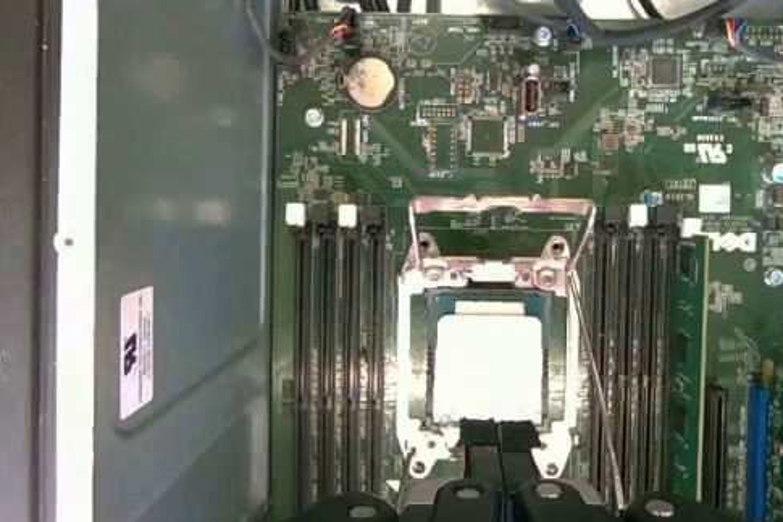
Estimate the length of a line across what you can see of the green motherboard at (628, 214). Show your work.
Actual size ≈ 19.2 cm
Endpoints: (611, 499), (639, 48)
Size in pixels = √((639 - 611)² + (499 - 48)²) = 452 px
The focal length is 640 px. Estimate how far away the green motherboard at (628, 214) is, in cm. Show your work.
Depth = focal length · actual size / size in pixels = 640 · 19.2 / 452 = 27.2 cm
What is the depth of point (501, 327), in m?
0.263
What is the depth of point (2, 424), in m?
0.119
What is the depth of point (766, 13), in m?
0.281
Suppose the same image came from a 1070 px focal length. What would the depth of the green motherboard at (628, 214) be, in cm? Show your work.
Depth = focal length · actual size / size in pixels = 1070 · 19.2 / 452 = 45.5 cm
